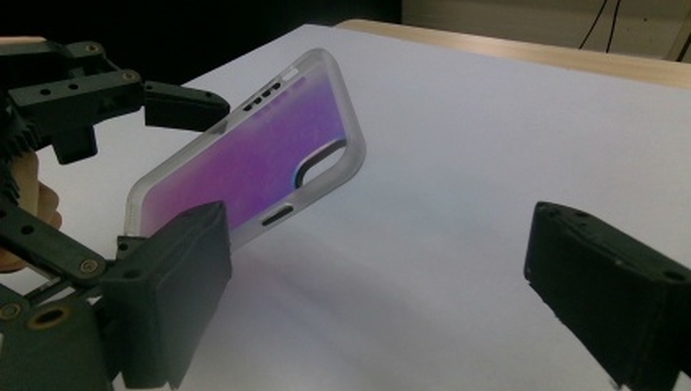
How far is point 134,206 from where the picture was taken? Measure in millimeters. 205 millimeters
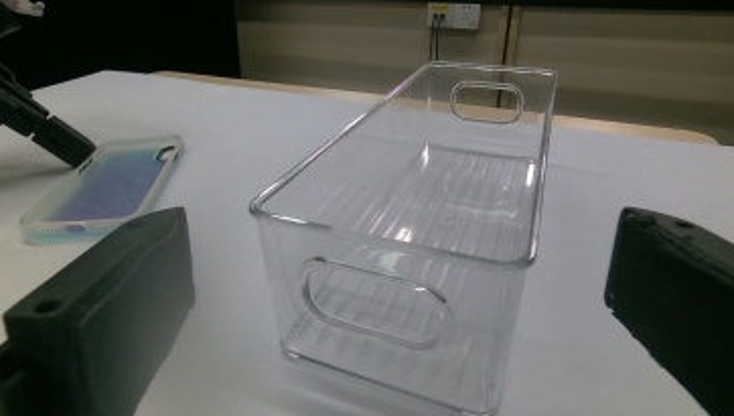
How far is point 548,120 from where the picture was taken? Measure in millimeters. 233 millimeters
